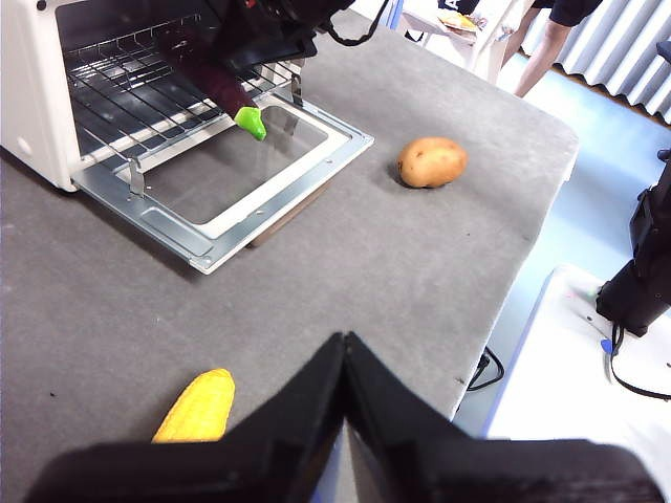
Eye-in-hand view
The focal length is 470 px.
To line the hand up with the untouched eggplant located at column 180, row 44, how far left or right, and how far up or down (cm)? Left by 15.6 centimetres / up by 9.7 centimetres.
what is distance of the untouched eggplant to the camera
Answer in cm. 45.6 centimetres.
